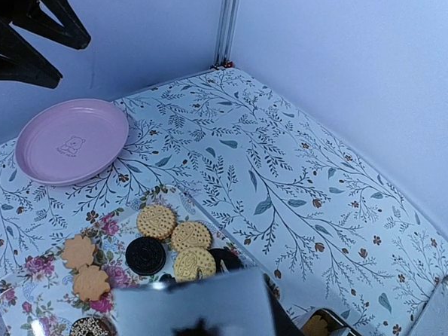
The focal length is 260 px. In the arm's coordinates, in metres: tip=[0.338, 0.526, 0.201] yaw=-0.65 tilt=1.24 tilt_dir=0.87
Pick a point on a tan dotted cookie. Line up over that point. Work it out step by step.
Tan dotted cookie: pixel (189, 234)
Going straight down, the gripper lands at: (191, 332)
Gap right in the image: about -0.005 m
Gap up in the image: about 0.113 m
Image right, in the arm's axes = (cos(yaw), sin(yaw)) = (cos(-0.65), sin(-0.65)) = (0.796, -0.605)
Image up, in the arm's axes = (-sin(yaw), cos(yaw)) = (0.605, 0.796)
Move = gap right * image right + gap up * image up = -0.005 * (0.796, -0.605) + 0.113 * (0.605, 0.796) = (0.064, 0.093) m
Goal = tip + move = (0.338, 0.526) + (0.064, 0.093) = (0.402, 0.619) m
Length of the move = sqrt(0.064^2 + 0.093^2) = 0.113 m
Already lined up (within 0.02 m)? 0.113 >= 0.02, so no
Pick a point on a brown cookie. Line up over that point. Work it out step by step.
Brown cookie: pixel (90, 285)
Going straight down, the gripper lands at: (191, 332)
Gap right in the image: about -0.109 m
Gap up in the image: about 0.038 m
Image right, in the arm's axes = (cos(yaw), sin(yaw)) = (cos(-0.65), sin(-0.65)) = (0.796, -0.605)
Image up, in the arm's axes = (-sin(yaw), cos(yaw)) = (0.605, 0.796)
Move = gap right * image right + gap up * image up = -0.109 * (0.796, -0.605) + 0.038 * (0.605, 0.796) = (-0.064, 0.096) m
Goal = tip + move = (0.338, 0.526) + (-0.064, 0.096) = (0.274, 0.622) m
Length of the move = sqrt((-0.064)^2 + 0.096^2) = 0.115 m
Already lined up (within 0.02 m)? 0.115 >= 0.02, so no
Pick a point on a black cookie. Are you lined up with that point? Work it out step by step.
Black cookie: pixel (145, 257)
Going straight down, the gripper lands at: (191, 332)
Gap right in the image: about -0.053 m
Gap up in the image: about 0.079 m
Image right, in the arm's axes = (cos(yaw), sin(yaw)) = (cos(-0.65), sin(-0.65)) = (0.796, -0.605)
Image up, in the arm's axes = (-sin(yaw), cos(yaw)) = (0.605, 0.796)
Move = gap right * image right + gap up * image up = -0.053 * (0.796, -0.605) + 0.079 * (0.605, 0.796) = (0.006, 0.095) m
Goal = tip + move = (0.338, 0.526) + (0.006, 0.095) = (0.344, 0.621) m
Length of the move = sqrt(0.006^2 + 0.095^2) = 0.095 m
Lined up (within 0.02 m)? 0.095 >= 0.02, so no
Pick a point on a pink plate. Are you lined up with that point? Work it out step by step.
Pink plate: pixel (75, 138)
Going straight down, the gripper lands at: (191, 332)
Gap right in the image: about -0.204 m
Gap up in the image: about 0.275 m
Image right, in the arm's axes = (cos(yaw), sin(yaw)) = (cos(-0.65), sin(-0.65)) = (0.796, -0.605)
Image up, in the arm's axes = (-sin(yaw), cos(yaw)) = (0.605, 0.796)
Move = gap right * image right + gap up * image up = -0.204 * (0.796, -0.605) + 0.275 * (0.605, 0.796) = (0.004, 0.342) m
Goal = tip + move = (0.338, 0.526) + (0.004, 0.342) = (0.342, 0.868) m
Length of the move = sqrt(0.004^2 + 0.342^2) = 0.342 m
Lined up (within 0.02 m)? 0.342 >= 0.02, so no
